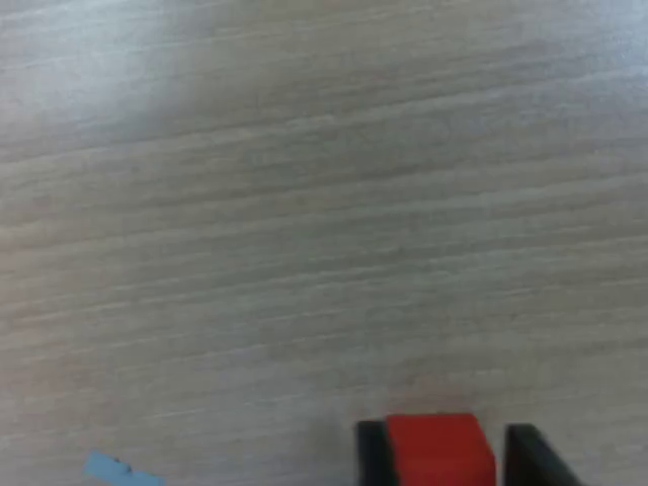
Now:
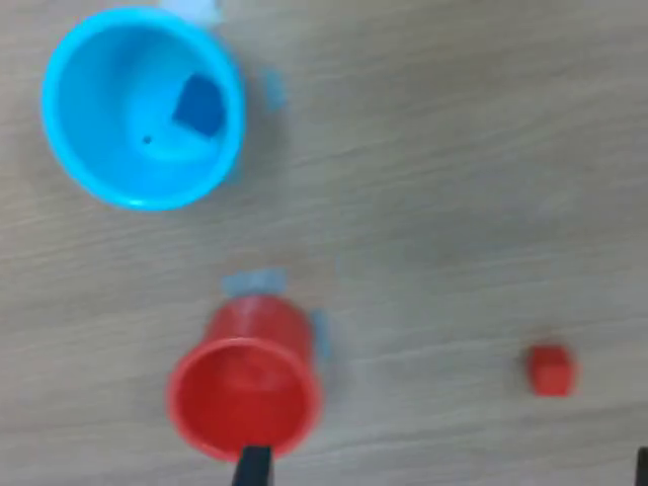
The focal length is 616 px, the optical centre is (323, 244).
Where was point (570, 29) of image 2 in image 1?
out of view
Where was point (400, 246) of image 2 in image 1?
out of view
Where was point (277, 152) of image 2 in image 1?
out of view
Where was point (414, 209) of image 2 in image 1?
out of view
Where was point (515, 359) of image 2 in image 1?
out of view
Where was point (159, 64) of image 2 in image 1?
out of view
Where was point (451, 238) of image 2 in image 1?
out of view
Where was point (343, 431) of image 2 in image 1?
out of view
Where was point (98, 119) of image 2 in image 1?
out of view
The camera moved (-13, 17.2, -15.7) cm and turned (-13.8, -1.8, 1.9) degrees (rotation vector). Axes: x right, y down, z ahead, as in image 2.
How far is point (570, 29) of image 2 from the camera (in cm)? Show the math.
Same point in image 1: out of view, so can't triangulate
Depth ≈ 35.7 cm
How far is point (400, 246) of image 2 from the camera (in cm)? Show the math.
Same point in image 1: out of view, so can't triangulate
Depth ≈ 41.6 cm
